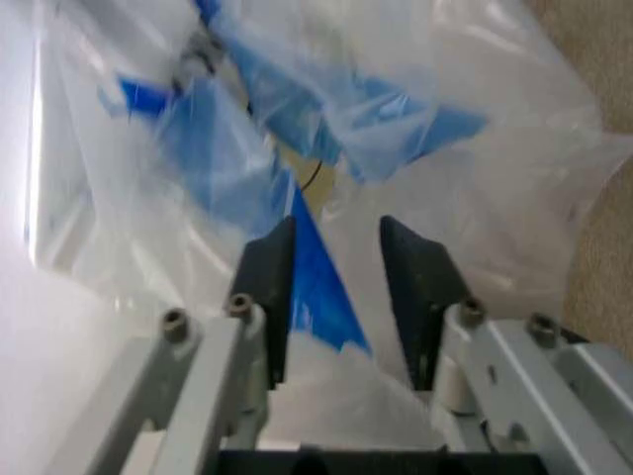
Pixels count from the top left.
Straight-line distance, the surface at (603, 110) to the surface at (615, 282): 10.8 in.
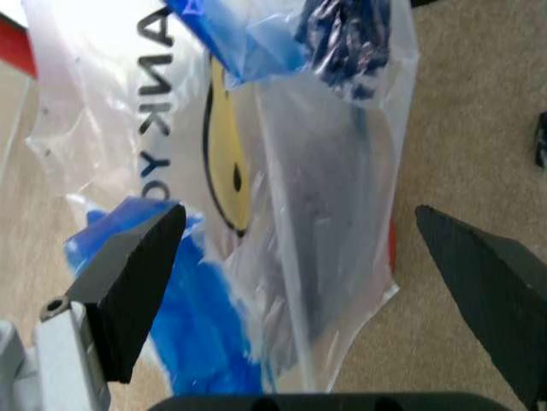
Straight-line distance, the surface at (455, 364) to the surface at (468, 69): 11.4 in.
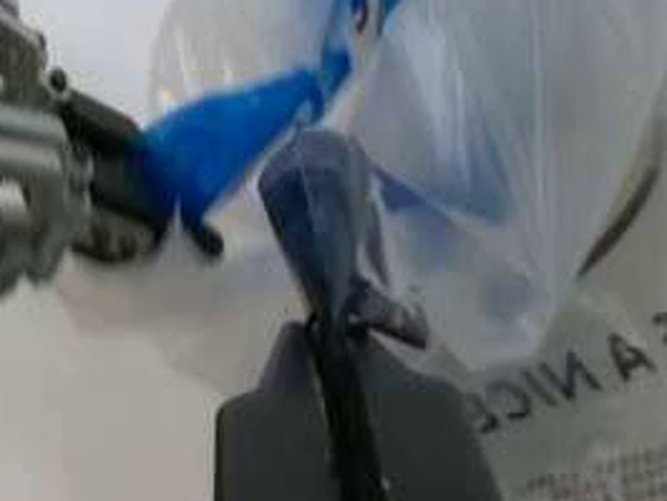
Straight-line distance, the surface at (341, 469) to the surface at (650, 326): 16.1 in.
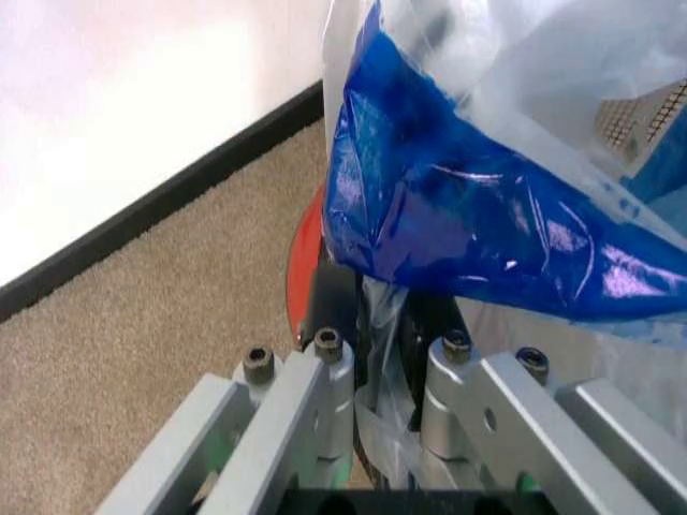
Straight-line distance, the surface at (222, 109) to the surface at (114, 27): 5.5 in.
